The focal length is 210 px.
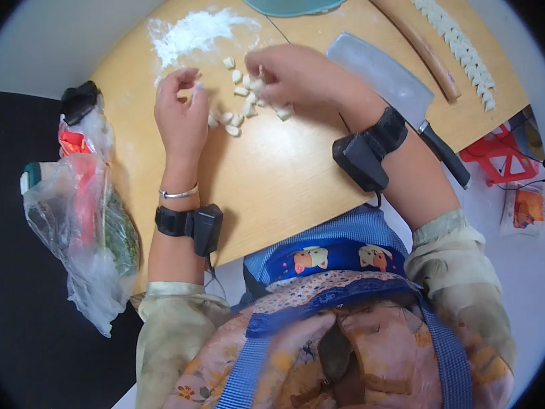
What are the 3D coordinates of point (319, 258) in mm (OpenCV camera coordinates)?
(82, 93, 350)

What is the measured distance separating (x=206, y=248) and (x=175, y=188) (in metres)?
0.089

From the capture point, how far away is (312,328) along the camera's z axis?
0.170 meters

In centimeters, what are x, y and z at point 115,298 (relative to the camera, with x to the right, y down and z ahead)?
(-30.5, 18.2, 29.3)

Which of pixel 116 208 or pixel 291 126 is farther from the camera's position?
pixel 116 208

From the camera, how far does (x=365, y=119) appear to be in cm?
18.2

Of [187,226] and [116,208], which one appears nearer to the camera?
[187,226]

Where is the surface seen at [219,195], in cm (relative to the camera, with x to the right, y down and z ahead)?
(-7.8, -1.4, 30.5)

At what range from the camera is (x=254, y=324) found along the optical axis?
0.689 feet

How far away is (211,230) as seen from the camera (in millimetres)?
251

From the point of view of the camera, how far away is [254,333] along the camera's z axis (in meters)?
0.193

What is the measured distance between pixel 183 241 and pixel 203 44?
340 millimetres

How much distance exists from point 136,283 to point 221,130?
34.2 centimetres

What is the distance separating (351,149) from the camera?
181 mm

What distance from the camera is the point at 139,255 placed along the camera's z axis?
0.343m

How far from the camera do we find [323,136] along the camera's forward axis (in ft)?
0.887

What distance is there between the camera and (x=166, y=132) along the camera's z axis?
0.220 meters

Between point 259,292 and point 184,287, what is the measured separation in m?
0.157

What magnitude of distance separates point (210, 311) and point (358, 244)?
28.4 cm

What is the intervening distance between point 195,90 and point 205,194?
0.509 ft
